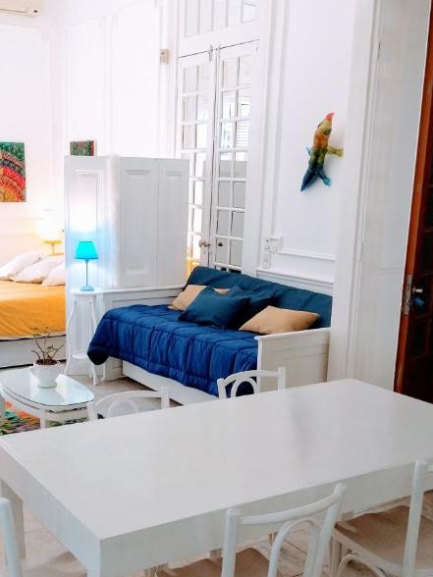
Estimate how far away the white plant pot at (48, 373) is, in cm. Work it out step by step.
Opposite edges: (32, 371), (61, 371)
True span: about 18.2 cm
Span in the image = 61 - 32 = 29 px
Focal length: about 710 px
Distance from the camera = focal length * true span / span in the image = 710 * 18.2 / 29 = 445.6 cm
